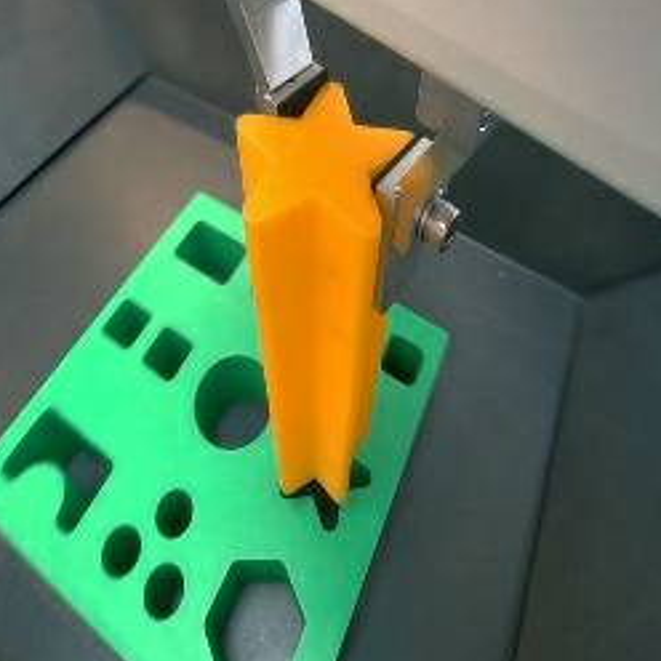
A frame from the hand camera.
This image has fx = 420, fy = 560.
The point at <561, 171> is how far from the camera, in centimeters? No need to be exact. 34 cm or so.
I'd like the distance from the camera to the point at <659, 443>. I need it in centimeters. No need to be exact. It's about 27 cm away.
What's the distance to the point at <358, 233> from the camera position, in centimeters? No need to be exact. 11 cm or so.
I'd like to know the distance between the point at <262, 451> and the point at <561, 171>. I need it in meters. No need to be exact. That's roughly 0.29 m.
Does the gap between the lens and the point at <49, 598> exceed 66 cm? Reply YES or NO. NO
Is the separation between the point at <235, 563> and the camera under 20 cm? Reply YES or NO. NO
